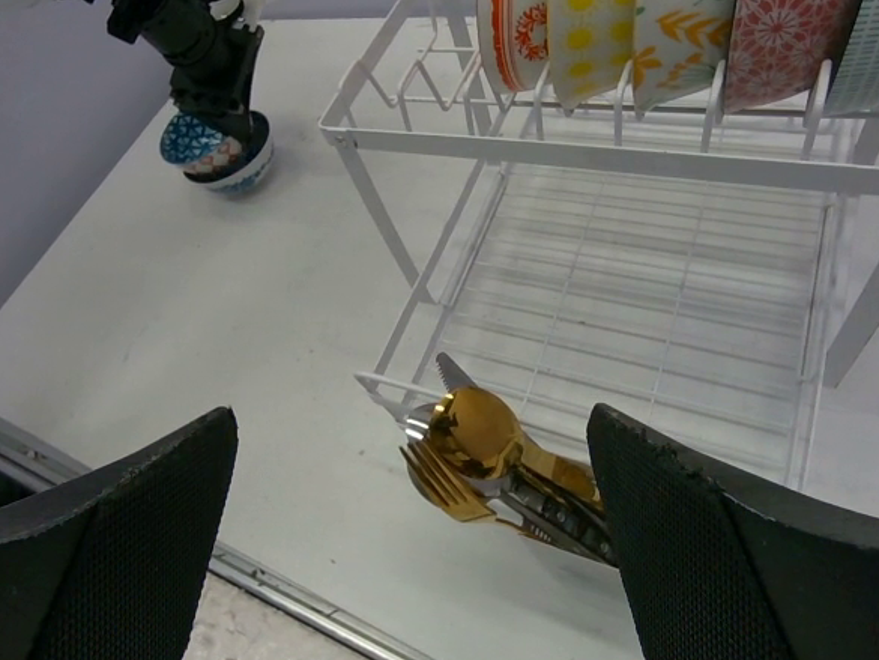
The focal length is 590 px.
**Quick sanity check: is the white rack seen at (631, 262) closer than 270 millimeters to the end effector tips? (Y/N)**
N

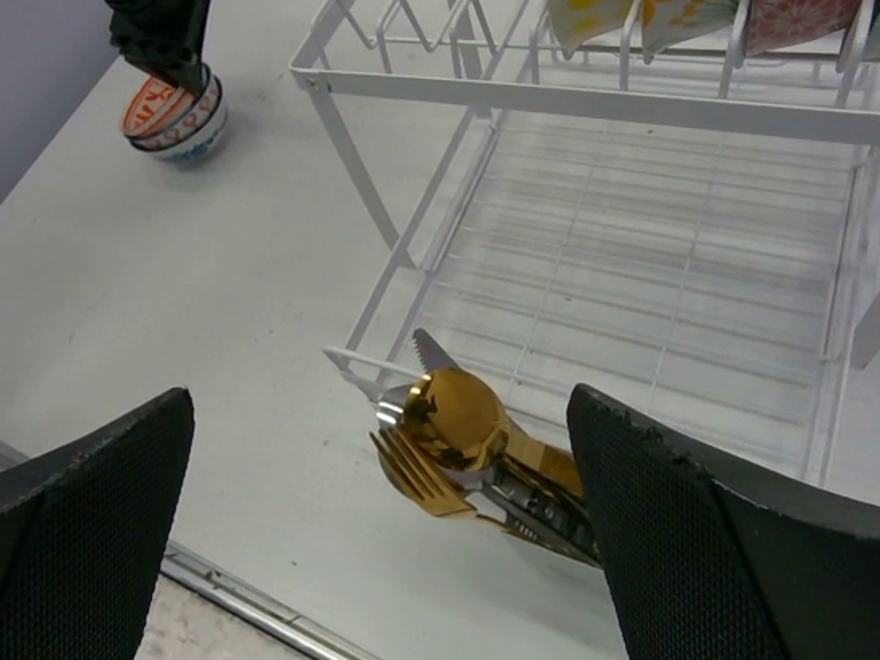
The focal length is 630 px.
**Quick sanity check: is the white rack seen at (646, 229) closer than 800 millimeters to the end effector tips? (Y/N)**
Y

